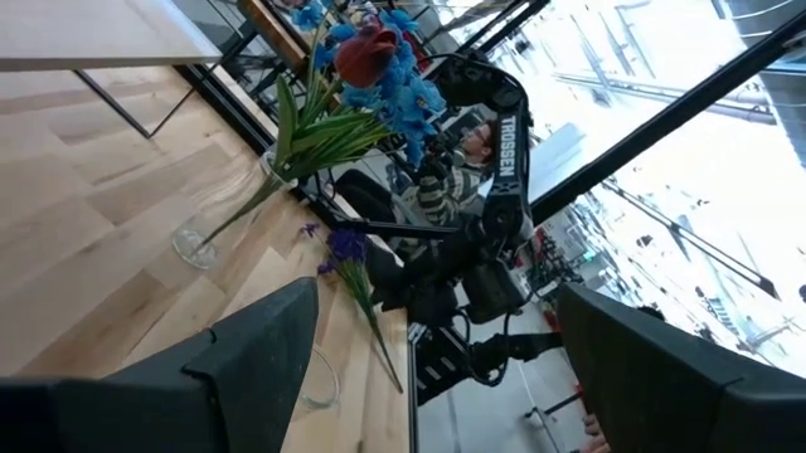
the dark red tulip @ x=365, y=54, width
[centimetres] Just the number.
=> 3.6
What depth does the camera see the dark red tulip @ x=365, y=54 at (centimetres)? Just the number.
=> 29.2
